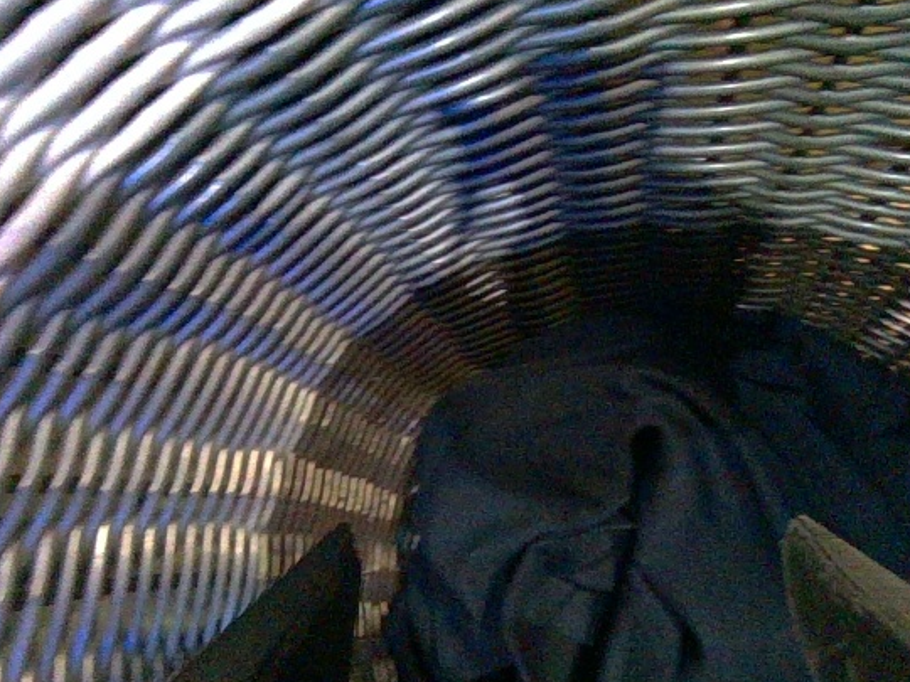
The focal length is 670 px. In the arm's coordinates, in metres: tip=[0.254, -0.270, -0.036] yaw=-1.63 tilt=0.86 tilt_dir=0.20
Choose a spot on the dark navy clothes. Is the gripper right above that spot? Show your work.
Dark navy clothes: pixel (669, 548)
Spot straight below the gripper: (641, 568)
Gap right in the image ≈ 0.011 m
Gap up in the image ≈ 0.007 m
Image right, in the arm's axes = (cos(yaw), sin(yaw)) = (cos(-1.63), sin(-1.63)) = (-0.059, -0.998)
Image up, in the arm's axes = (-sin(yaw), cos(yaw)) = (0.998, -0.059)
Move = gap right * image right + gap up * image up = 0.011 * (-0.059, -0.998) + 0.007 * (0.998, -0.059) = (0.006, -0.011) m
New position = tip + move = (0.254, -0.270) + (0.006, -0.011) = (0.260, -0.281) m
Distance to move = sqrt(0.006^2 + (-0.011)^2) = 0.013 m
Lined up (within 0.02 m)? 0.013 < 0.02, so yes
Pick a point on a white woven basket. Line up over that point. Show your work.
White woven basket: pixel (216, 310)
Spot straight below the gripper: (641, 568)
Gap right in the image ≈ -0.113 m
Gap up in the image ≈ 0.070 m
Image right, in the arm's axes = (cos(yaw), sin(yaw)) = (cos(-1.63), sin(-1.63)) = (-0.059, -0.998)
Image up, in the arm's axes = (-sin(yaw), cos(yaw)) = (0.998, -0.059)
Move = gap right * image right + gap up * image up = -0.113 * (-0.059, -0.998) + 0.070 * (0.998, -0.059) = (0.077, 0.109) m
New position = tip + move = (0.254, -0.270) + (0.077, 0.109) = (0.331, -0.161) m
Distance to move = sqrt(0.077^2 + 0.109^2) = 0.133 m
Already lined up (within 0.02 m)? 0.133 >= 0.02, so no
